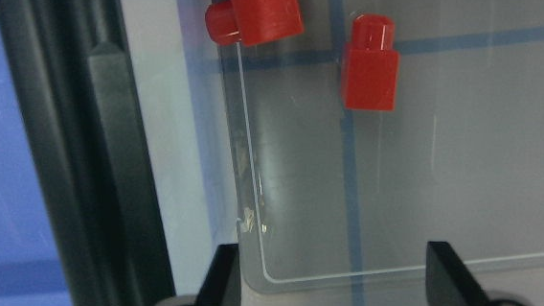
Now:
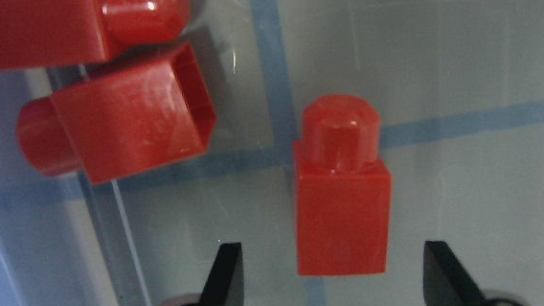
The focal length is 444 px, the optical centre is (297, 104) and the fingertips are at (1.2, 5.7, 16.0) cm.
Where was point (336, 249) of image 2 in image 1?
[365, 93]
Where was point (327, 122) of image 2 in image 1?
[366, 22]
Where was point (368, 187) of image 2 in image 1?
[385, 58]
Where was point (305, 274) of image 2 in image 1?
[347, 107]
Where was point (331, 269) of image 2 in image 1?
[362, 105]
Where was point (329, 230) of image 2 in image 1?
[362, 82]
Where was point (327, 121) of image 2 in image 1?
[366, 22]
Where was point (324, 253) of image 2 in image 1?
[358, 95]
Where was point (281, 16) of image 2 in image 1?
out of view
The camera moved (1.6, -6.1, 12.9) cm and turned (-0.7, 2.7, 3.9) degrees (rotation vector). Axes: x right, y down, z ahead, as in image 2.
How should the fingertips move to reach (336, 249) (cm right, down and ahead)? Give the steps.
In image 1: (365, 93)
Lens distortion: small
With the camera's turn undone = (365, 93) rotated by (0.7, -2.7, -3.9) degrees = (343, 84)
Shift in y = 84 − 249 = -165 px
Pixels from centre = 84 − 104 = -20 px
Depth = (focal length × move down − pixels from centre × move ahead) ÷ shift = (444 × (-6.1) − (-20) × 12.9) ÷ (-165) = (-2708.4 − (-258)) ÷ (-165) = -2450.4 ÷ (-165) = 14.9 cm
Right of the camera = (x − centre x) × depth ÷ focal length = (336 − 297) × 14.9 ÷ 444 = 1.3 cm
Down from the camera = (y − centre y) × depth ÷ focal length = (249 − 104) × 14.9 ÷ 444 = 4.9 cm
From the fingertips = (right, down, depth) − fingertips = (1.3, 4.9, 14.9) − (1.2, 5.7, 16.0) = (0.1, -0.8, -1.1) cm
Would closing now pinch that exact spot? maybe
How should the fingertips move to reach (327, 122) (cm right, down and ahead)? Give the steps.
In image 1: (366, 22)
Lens distortion: small
With the camera's turn undone = (366, 22) rotated by (0.7, -2.7, -3.9) degrees = (339, 13)
Shift in y = 13 − 122 = -109 px
Pixels from centre = 13 − 104 = -91 px
Depth = (focal length × move down − pixels from centre × move ahead) ÷ shift = (444 × (-6.1) − (-91) × 12.9) ÷ (-109) = (-2708.4 − (-1173.9)) ÷ (-109) = -1534.5 ÷ (-109) = 14.1 cm
Right of the camera = (x − centre x) × depth ÷ focal length = (327 − 297) × 14.1 ÷ 444 = 1.0 cm
Down from the camera = (y − centre y) × depth ÷ focal length = (122 − 104) × 14.1 ÷ 444 = 0.6 cm
From the fingertips = (right, down, depth) − fingertips = (1.0, 0.6, 14.1) − (1.2, 5.7, 16.0) = (-0.2, -5.1, -1.9) cm
Would closing now pinch that exact spot? no
